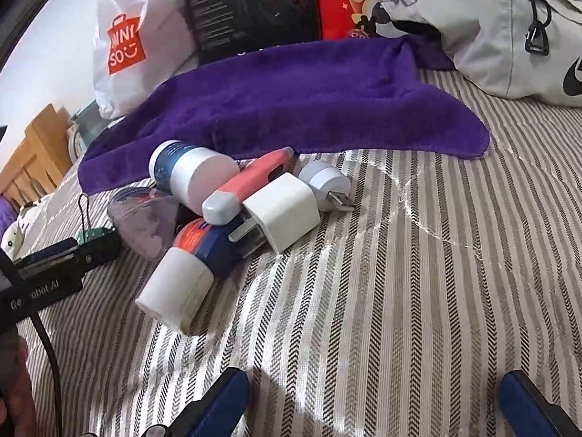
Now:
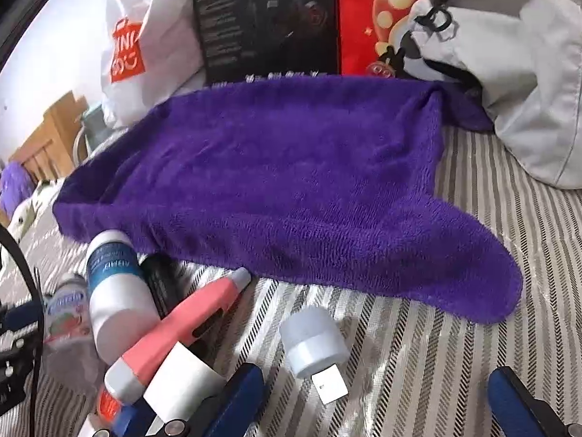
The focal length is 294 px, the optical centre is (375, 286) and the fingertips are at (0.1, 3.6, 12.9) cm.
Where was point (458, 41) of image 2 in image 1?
[419, 4]
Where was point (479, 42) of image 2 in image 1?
[435, 3]
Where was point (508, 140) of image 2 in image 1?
[465, 70]
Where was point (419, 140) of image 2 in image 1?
[401, 72]
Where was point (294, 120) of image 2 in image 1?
[297, 76]
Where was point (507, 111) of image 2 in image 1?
[462, 50]
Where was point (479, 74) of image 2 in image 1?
[438, 25]
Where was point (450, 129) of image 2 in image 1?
[420, 71]
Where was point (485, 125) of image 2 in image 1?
[446, 64]
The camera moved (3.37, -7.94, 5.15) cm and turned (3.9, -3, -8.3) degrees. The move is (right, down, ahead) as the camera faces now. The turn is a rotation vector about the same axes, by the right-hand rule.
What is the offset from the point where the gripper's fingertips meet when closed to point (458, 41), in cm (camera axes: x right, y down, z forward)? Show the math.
Match in image 1: (419, 4)
Lens distortion: too large to triangulate
Depth: about 15.4 cm
Right of the camera: about 6.1 cm
Down from the camera: about -17.9 cm
From the fingertips = (right, down, depth) - fingertips = (6.1, -17.9, 15.4) - (0.1, 3.6, 12.9) = (6.0, -21.5, 2.5) cm
Between the fingers? no
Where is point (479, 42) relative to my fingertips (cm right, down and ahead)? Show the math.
Match in image 1: (435, 3)
Lens distortion: too large to triangulate
Depth: about 14.8 cm
Right of the camera: about 7.5 cm
Down from the camera: about -17.6 cm
From the fingertips = (right, down, depth) - fingertips = (7.5, -17.6, 14.8) - (0.1, 3.6, 12.9) = (7.4, -21.2, 1.9) cm
Between the fingers? no
